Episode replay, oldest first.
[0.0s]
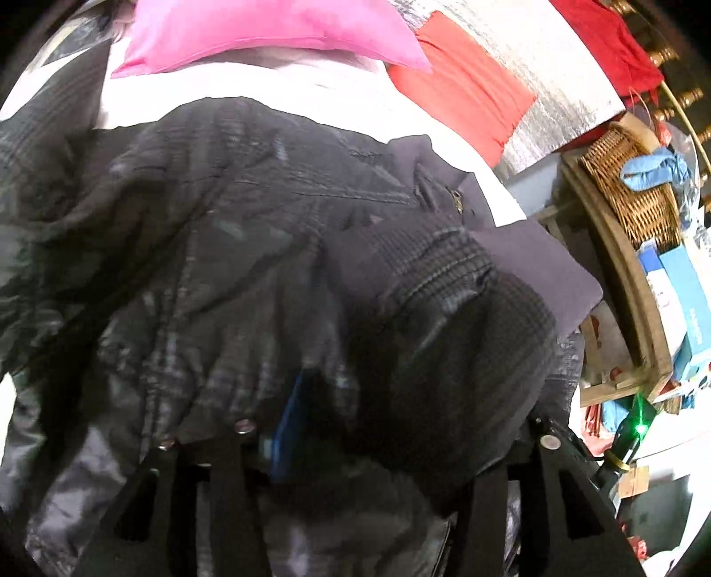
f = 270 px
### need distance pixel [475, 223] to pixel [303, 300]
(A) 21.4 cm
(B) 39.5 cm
(A)

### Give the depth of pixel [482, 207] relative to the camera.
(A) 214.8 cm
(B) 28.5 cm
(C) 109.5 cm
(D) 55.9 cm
(B)

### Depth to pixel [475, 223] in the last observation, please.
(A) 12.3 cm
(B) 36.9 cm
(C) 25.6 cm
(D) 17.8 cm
(C)

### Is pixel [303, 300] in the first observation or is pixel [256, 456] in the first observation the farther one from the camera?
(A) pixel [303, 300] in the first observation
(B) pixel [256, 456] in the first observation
(A)

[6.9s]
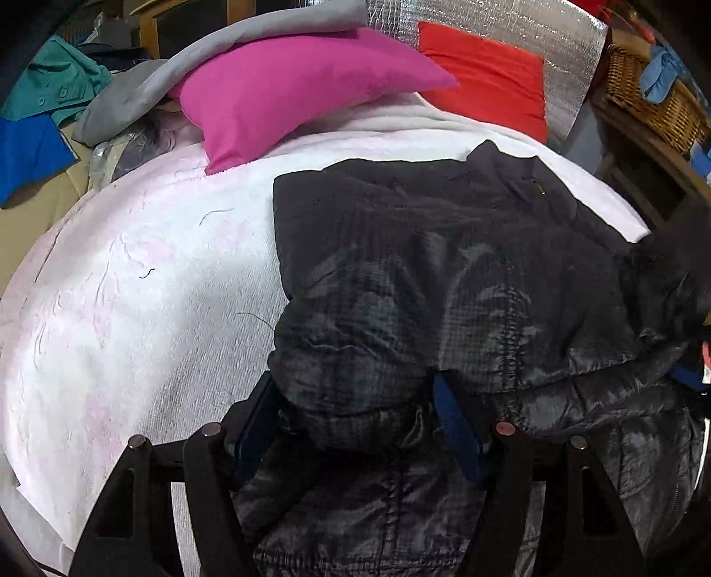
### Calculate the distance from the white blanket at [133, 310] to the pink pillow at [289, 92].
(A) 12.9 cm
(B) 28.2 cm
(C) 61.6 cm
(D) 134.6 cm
(B)

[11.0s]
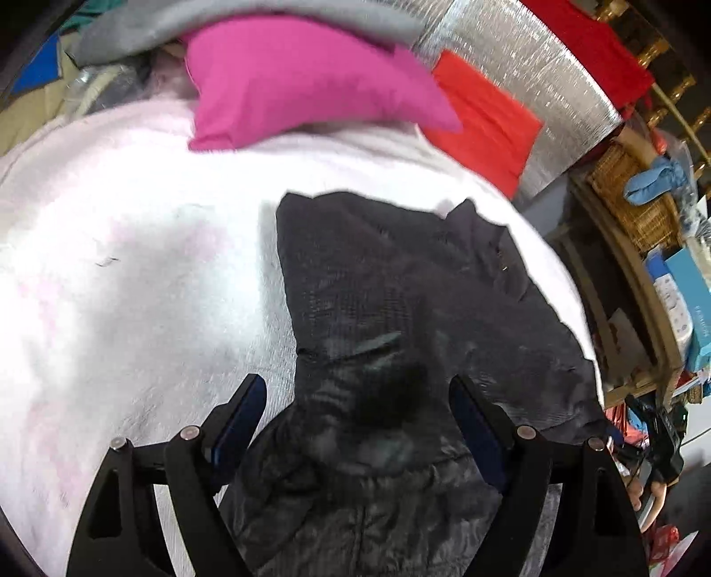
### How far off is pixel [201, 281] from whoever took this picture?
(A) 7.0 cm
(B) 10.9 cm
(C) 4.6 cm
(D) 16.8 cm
(D)

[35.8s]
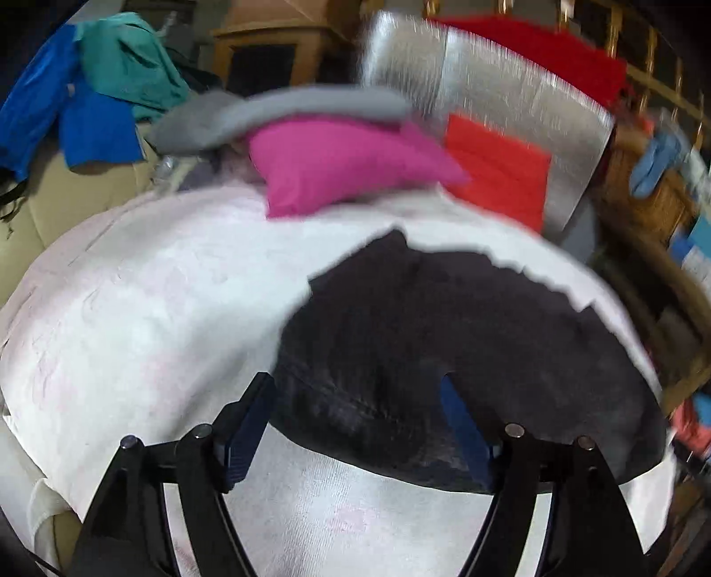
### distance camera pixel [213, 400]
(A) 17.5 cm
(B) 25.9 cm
(A)

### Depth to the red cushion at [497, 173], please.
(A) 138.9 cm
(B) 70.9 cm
(B)

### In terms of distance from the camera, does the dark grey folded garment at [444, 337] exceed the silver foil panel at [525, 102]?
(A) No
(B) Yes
(A)

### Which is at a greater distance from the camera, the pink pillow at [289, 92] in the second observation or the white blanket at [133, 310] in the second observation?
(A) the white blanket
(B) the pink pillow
(B)

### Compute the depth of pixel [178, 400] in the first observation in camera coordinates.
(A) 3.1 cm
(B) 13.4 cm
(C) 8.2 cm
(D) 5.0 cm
(C)

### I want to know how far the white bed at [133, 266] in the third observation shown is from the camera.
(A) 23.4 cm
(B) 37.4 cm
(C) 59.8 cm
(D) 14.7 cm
(D)

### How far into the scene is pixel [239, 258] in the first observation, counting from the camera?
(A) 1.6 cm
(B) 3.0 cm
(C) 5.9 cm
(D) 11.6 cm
(D)

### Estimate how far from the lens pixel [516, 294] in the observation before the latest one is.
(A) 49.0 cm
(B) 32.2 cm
(B)

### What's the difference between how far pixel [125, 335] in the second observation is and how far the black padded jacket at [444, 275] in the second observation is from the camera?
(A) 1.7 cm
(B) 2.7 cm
(B)

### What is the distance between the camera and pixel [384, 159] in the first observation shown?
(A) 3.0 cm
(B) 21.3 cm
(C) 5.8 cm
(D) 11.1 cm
(B)

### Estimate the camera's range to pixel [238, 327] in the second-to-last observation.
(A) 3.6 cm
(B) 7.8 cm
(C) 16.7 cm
(C)

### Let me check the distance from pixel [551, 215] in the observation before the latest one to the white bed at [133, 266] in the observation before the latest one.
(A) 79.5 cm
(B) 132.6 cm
(B)

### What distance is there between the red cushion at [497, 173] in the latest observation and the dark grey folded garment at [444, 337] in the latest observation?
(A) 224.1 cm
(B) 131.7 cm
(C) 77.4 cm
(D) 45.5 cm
(C)

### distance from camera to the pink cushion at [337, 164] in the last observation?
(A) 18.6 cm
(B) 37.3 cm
(B)

